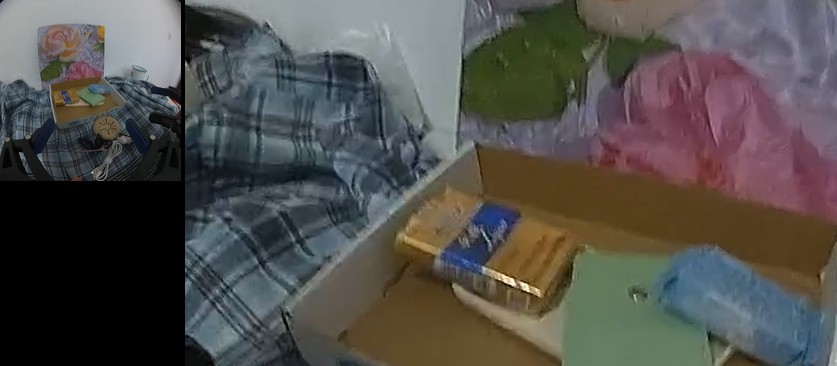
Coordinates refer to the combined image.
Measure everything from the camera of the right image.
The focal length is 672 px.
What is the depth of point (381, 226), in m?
0.36
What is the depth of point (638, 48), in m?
0.39
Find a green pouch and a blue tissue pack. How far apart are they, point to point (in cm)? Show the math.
Green pouch: pixel (638, 330), depth ≈ 31.0 cm
Blue tissue pack: pixel (741, 304), depth ≈ 29.4 cm
Gap in the image plane ≈ 4.8 cm
Depth gap = 31.0 - 29.4 = 1.6 cm
Straight-line distance = √(gap in the image plane² + depth gap²) = √(4.8² + 1.6²) = 5.1 cm
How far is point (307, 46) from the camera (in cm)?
62.8
